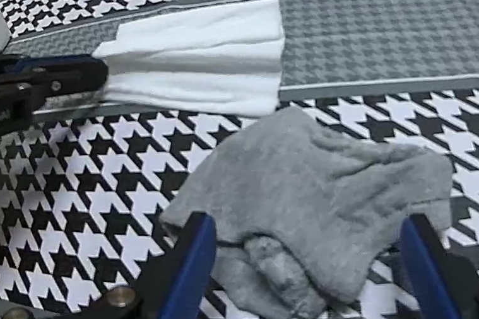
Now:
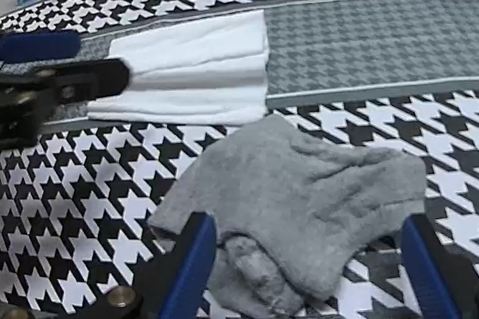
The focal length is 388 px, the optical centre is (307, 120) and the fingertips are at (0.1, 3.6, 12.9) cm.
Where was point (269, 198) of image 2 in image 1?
[292, 195]
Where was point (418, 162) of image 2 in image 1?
[444, 161]
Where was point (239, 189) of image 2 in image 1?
[260, 185]
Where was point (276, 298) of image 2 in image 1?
[300, 301]
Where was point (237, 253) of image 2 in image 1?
[261, 255]
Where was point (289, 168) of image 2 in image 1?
[311, 163]
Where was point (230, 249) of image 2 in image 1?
[251, 249]
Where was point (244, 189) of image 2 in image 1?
[266, 185]
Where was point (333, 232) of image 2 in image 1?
[356, 232]
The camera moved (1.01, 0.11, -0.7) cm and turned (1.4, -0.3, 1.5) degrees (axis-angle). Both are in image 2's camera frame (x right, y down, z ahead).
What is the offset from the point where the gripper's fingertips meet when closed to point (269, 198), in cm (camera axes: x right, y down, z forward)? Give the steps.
Match in image 1: (292, 195)
Lens distortion: small
Without the rotation = (292, 195) rotated by (-1.4, 0.3, -1.5) degrees = (296, 205)
Shift in x = 296 - 269 = 27 px
Pixels from centre = 296 - 307 = -11 px
Depth = (focal length · move right - pixels from centre · move ahead) / shift = (388 · 1.01 - (-11) · (-0.7)) / 27 = (391.88 - 7.7) / 27 = 384.18 / 27 = 14.2 cm
Right of the camera = (x - centre x) · depth / focal length = (269 - 307) · 14.2 / 388 = -1.4 cm
Down from the camera = (y - centre y) · depth / focal length = (198 - 120) · 14.2 / 388 = 2.9 cm
From the fingertips = (right, down, depth) - fingertips = (-1.4, 2.9, 14.2) - (0.1, 3.6, 12.9) = (-1.5, -0.7, 1.3) cm
Between the fingers? maybe
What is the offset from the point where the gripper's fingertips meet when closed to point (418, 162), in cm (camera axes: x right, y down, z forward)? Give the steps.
Match in image 1: (444, 161)
Lens distortion: too large to triangulate
Depth ≈ 14.8 cm
Right of the camera ≈ 4.4 cm
Down from the camera ≈ 1.7 cm
From the fingertips = (right, down, depth) - fingertips = (4.4, 1.7, 14.8) - (0.1, 3.6, 12.9) = (4.3, -1.9, 1.9) cm
Between the fingers? no
